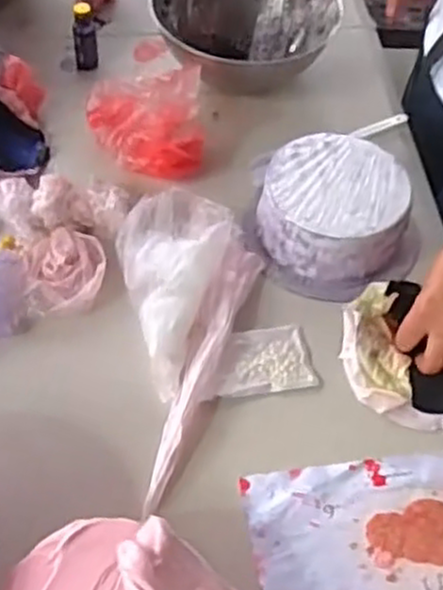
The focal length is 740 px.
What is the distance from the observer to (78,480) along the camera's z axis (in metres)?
0.65

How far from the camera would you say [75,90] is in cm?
95.8

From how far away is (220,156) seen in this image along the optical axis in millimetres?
913

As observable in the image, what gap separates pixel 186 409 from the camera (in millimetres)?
677

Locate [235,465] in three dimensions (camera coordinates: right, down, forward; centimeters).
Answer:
(1.2, 15.6, 66.6)

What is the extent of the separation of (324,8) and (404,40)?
0.18m

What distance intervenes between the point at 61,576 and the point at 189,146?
490 millimetres

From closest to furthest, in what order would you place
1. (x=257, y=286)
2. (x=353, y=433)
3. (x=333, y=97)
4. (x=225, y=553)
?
1. (x=225, y=553)
2. (x=353, y=433)
3. (x=257, y=286)
4. (x=333, y=97)

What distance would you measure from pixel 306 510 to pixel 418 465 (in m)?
0.12

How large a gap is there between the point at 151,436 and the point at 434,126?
570 mm

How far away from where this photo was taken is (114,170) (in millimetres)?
868

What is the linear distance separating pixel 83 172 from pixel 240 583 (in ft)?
1.63

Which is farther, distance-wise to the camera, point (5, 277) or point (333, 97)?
point (333, 97)

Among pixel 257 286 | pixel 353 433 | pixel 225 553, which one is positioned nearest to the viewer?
pixel 225 553

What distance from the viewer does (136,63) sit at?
98.8cm

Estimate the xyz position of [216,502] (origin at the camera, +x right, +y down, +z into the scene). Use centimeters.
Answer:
(-0.5, 18.4, 64.1)

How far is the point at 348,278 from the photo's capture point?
78.1 cm

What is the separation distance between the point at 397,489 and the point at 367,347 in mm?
140

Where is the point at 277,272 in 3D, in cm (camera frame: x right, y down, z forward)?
(6.0, -2.3, 80.1)

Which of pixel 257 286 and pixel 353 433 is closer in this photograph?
pixel 353 433

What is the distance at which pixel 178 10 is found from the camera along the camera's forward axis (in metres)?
0.98

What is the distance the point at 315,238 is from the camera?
29.13 inches

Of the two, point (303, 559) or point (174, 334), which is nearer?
point (303, 559)
